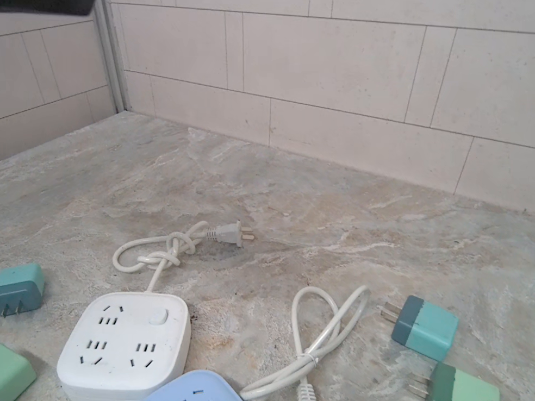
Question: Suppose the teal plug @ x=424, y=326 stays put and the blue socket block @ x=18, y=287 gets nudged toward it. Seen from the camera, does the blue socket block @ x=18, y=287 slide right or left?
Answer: Right.

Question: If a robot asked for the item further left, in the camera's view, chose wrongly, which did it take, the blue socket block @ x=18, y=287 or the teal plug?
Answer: The teal plug.

